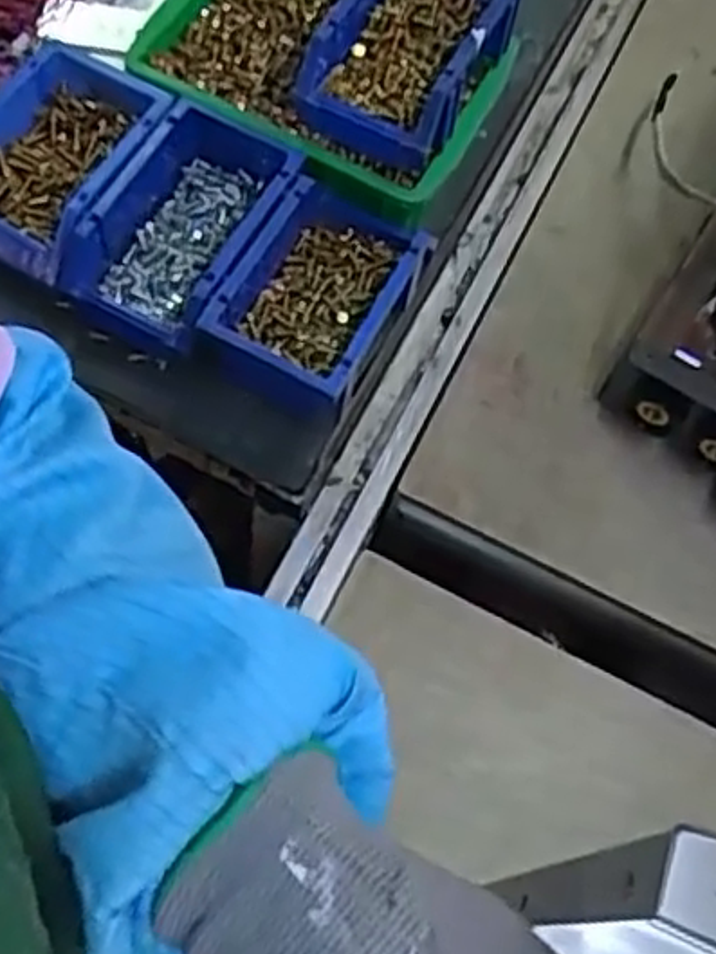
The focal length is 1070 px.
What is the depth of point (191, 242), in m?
0.71
